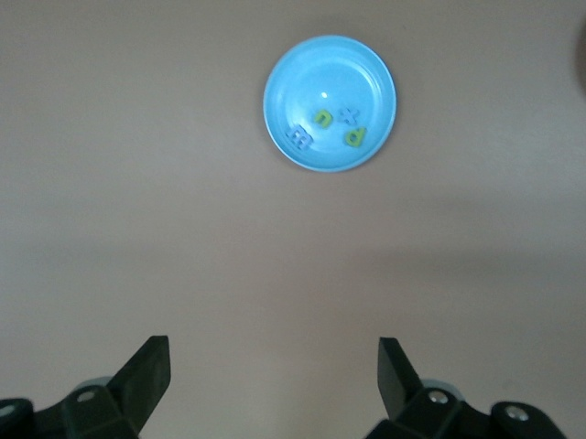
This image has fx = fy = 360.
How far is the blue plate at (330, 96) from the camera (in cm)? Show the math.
Real size ~ 20.0 cm
Edges: (330, 36), (330, 171)
Apparent size = 171 - 36 = 135 px
Depth = focal length * real size / apparent size = 360 * 20.0 / 135 = 53.3 cm
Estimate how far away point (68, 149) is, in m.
0.62
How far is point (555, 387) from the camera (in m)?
0.59
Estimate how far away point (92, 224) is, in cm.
63.7
